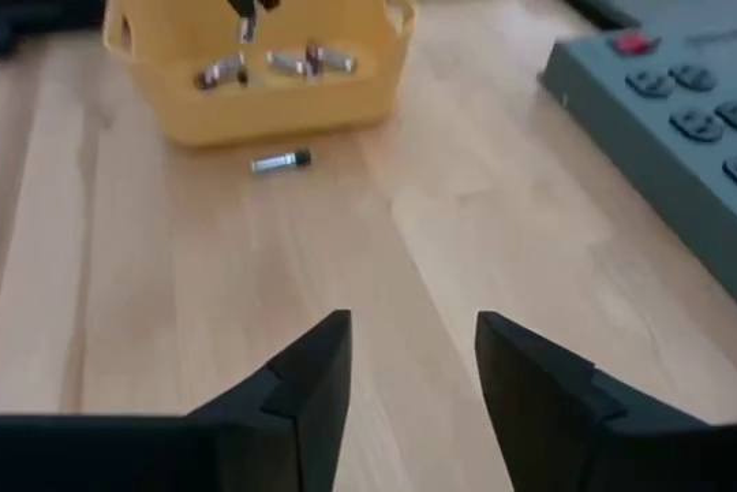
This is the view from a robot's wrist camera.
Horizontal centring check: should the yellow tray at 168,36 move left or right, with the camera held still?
right
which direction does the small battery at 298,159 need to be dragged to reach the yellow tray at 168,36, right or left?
left
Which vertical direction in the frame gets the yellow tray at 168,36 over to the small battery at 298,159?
down
